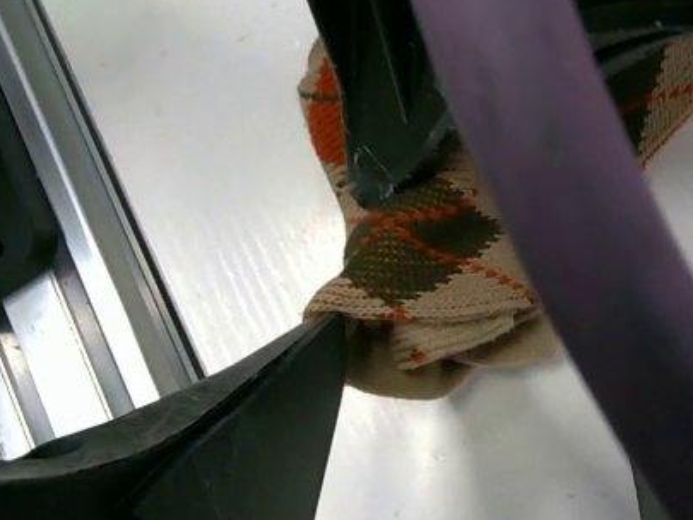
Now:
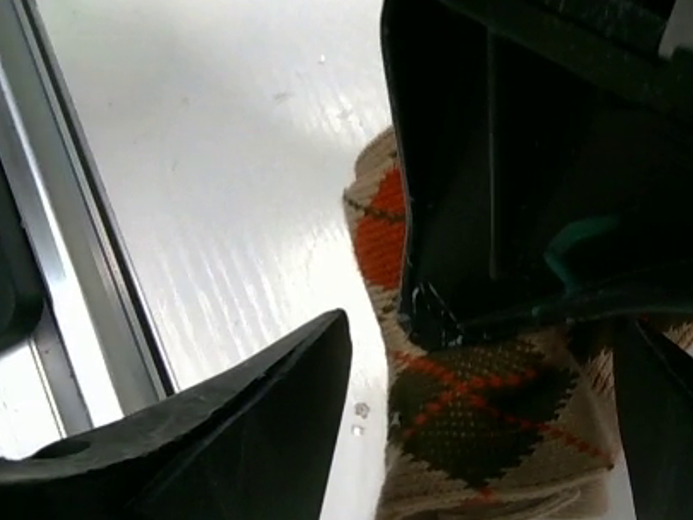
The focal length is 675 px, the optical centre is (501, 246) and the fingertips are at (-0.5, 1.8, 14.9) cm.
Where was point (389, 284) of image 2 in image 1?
[338, 160]
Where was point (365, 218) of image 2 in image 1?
[313, 103]
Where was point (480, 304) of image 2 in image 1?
[401, 151]
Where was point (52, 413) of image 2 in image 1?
[75, 339]
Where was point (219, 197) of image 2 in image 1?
[198, 132]
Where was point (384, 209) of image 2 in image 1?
[326, 92]
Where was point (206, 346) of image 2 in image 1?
[192, 260]
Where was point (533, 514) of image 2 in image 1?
[466, 339]
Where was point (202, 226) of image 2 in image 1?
[186, 160]
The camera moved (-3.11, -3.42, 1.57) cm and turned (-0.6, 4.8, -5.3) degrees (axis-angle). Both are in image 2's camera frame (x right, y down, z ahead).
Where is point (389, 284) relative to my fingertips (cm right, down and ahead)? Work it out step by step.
In image 1: (338, 160)
Lens distortion: small
With the camera's turn undone = (338, 160) rotated by (0.6, -4.8, 5.3) degrees = (286, 133)
Parallax in y = 133 - 284 = -151 px
Pixels from centre = 133 - 246 = -113 px
Depth = (focal length × move down - pixels from centre × move ahead) / parallax = (675 × (-3.42) - (-113) × 1.57) / (-151) = (-2308.5 - (-177.41)) / (-151) = -2131.09 / (-151) = 14.1 cm
Right of the camera = (x - centre x) × depth / focal length = (389 - 501) × 14.1 / 675 = -2.3 cm
Down from the camera = (y - centre y) × depth / focal length = (284 - 246) × 14.1 / 675 = 0.8 cm
Offset = (right, down, depth) - fingertips = (-2.3, 0.8, 14.1) - (-0.5, 1.8, 14.9) = (-1.8, -1.0, -0.8) cm
Between the fingers? maybe
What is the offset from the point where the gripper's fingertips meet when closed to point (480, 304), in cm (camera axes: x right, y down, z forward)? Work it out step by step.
In image 1: (401, 151)
Lens distortion: small
With the camera's turn undone = (401, 151) rotated by (0.6, -4.8, 5.3) degrees = (352, 131)
Parallax in y = 131 - 304 = -173 px
Pixels from centre = 131 - 246 = -115 px
Depth = (focal length × move down - pixels from centre × move ahead) / parallax = (675 × (-3.42) - (-115) × 1.57) / (-173) = (-2308.5 - (-180.55)) / (-173) = -2127.95 / (-173) = 12.3 cm
Right of the camera = (x - centre x) × depth / focal length = (480 - 501) × 12.3 / 675 = -0.4 cm
Down from the camera = (y - centre y) × depth / focal length = (304 - 246) × 12.3 / 675 = 1.1 cm
Offset = (right, down, depth) - fingertips = (-0.4, 1.1, 12.3) - (-0.5, 1.8, 14.9) = (0.1, -0.7, -2.6) cm
Between the fingers? no
